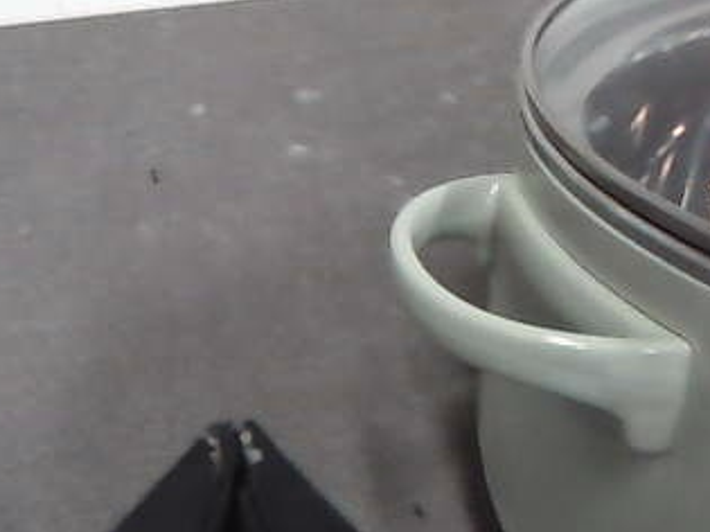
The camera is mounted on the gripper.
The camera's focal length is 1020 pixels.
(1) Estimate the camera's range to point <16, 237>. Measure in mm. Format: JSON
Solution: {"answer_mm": 475}
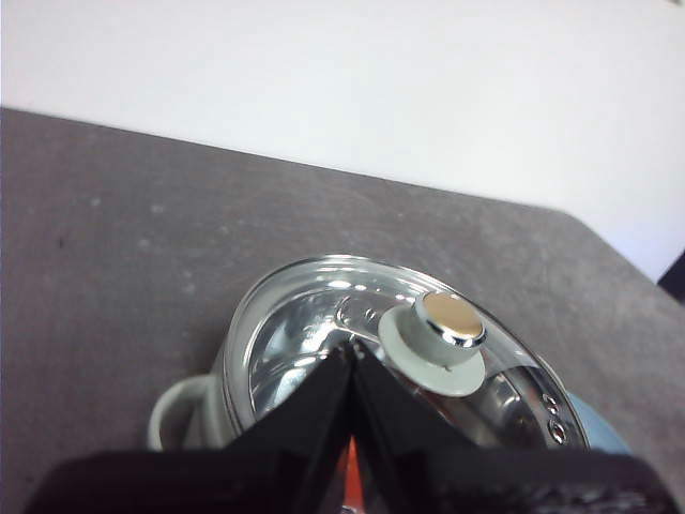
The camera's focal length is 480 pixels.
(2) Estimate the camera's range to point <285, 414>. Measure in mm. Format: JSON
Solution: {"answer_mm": 89}
